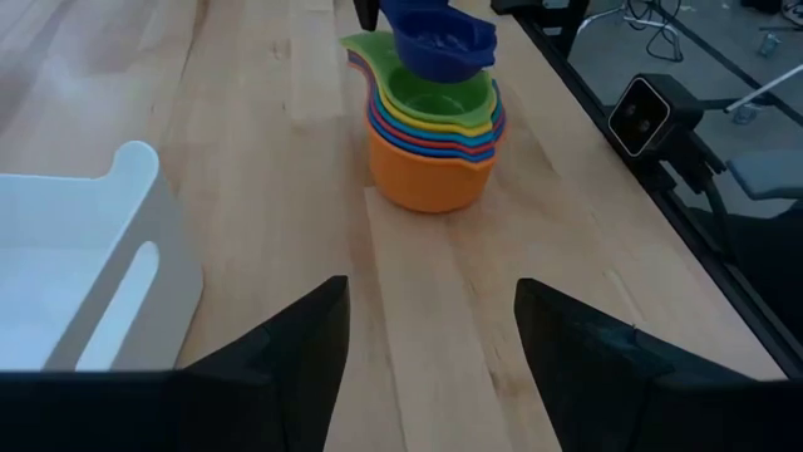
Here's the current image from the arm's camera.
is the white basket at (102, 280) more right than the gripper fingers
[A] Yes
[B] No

[B] No

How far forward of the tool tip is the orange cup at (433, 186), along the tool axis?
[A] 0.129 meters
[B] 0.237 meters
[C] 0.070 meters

[A] 0.129 meters

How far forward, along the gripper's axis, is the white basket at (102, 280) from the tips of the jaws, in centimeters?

2.0 centimeters

